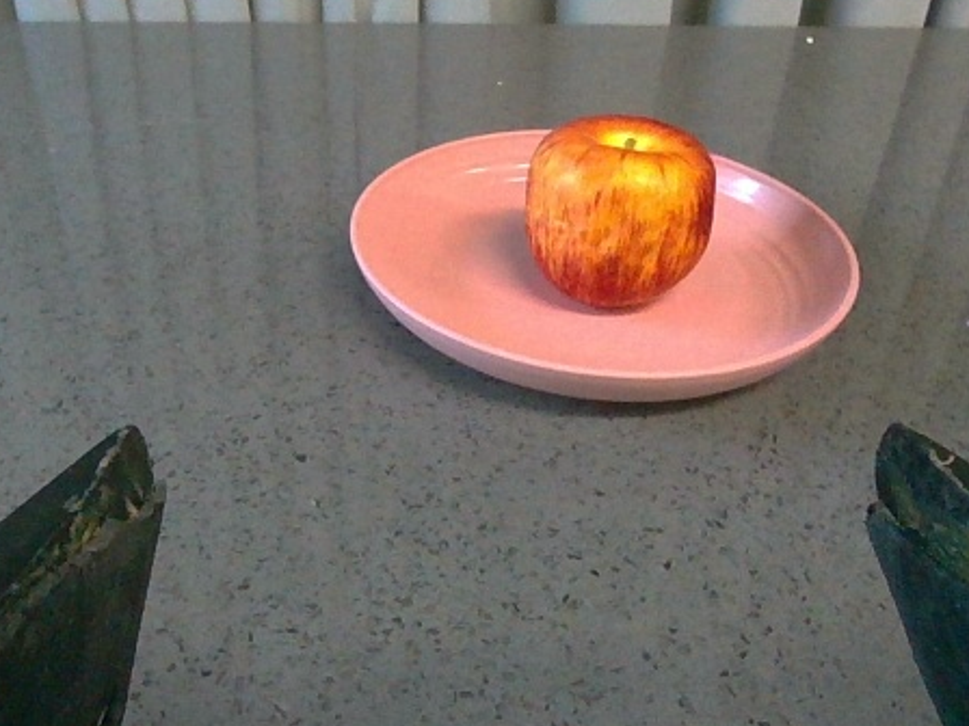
Which direction in the camera image, left or right, would you advise sending the gripper so it ends up nearer the apple? -> right
When packing items in order from the camera's right side to its left side, would the gripper be packed after the apple? -> yes
